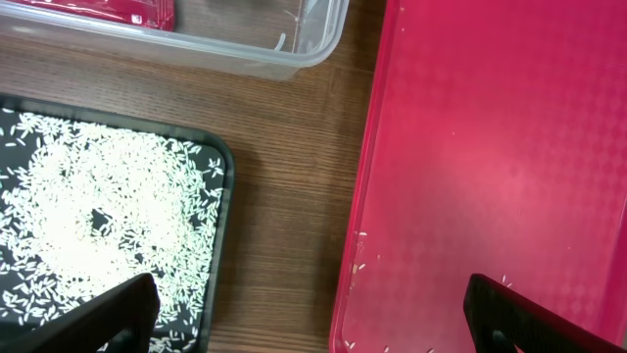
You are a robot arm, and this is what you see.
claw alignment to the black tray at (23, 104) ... Left by 0.195 m, then up by 0.023 m
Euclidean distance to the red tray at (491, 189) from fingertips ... 0.249 m
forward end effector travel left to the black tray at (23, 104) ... 0.140 m
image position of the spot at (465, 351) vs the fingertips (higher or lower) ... Lower
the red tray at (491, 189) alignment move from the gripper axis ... Right by 0.160 m, then down by 0.063 m
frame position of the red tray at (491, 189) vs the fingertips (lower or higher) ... Higher
